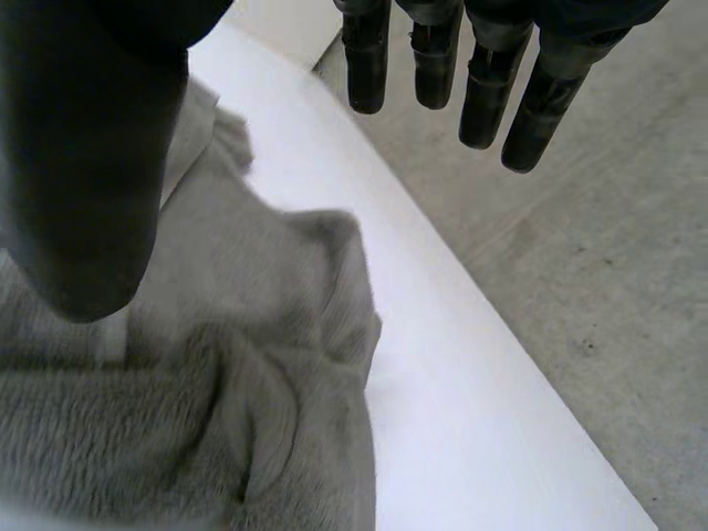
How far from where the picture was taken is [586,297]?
612mm

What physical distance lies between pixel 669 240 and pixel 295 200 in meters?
0.480

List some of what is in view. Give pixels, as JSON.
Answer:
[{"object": "cloth", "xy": [211, 410]}]

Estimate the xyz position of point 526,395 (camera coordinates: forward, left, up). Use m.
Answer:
(0.543, -0.220, -0.167)

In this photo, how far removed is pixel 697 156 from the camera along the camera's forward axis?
546 millimetres

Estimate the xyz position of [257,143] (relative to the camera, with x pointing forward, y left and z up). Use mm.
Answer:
(508, 108, 138)

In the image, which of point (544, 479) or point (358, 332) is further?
point (544, 479)

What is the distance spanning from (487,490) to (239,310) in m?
0.257

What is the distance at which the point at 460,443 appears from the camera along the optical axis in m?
0.378

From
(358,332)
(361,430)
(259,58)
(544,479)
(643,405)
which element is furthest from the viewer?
(259,58)

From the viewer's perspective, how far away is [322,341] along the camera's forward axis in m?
0.279

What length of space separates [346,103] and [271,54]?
0.587 feet

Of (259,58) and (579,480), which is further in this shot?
(259,58)

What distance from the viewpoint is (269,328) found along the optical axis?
0.275 meters

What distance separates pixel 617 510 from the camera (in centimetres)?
50.0

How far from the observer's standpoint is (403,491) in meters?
0.296

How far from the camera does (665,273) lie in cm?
55.8

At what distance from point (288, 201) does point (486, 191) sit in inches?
15.32
